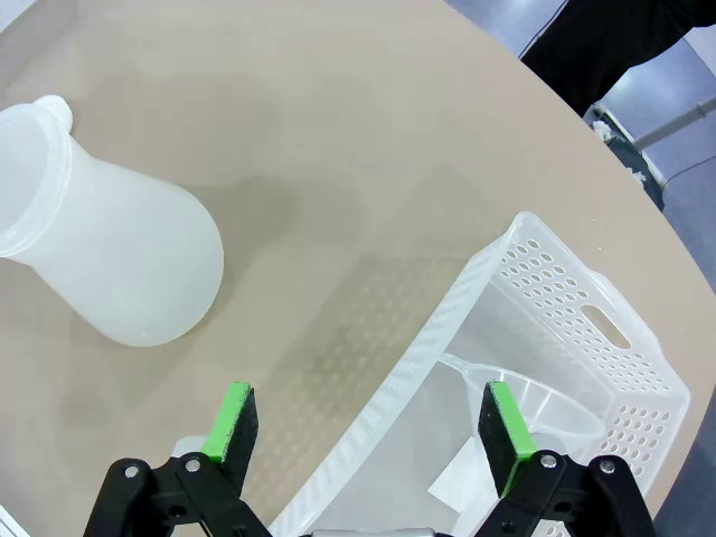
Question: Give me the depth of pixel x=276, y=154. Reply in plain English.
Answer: I'd say 272 mm.

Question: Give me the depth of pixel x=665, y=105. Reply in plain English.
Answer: It's roughly 1353 mm from the lens.

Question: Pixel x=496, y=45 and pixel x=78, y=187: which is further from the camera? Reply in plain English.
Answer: Pixel x=496, y=45, by depth.

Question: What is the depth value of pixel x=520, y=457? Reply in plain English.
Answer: Its depth is about 100 mm.

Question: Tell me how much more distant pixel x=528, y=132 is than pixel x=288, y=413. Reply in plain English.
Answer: Close to 64 mm.

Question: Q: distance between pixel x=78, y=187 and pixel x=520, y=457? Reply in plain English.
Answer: They're about 152 mm apart.

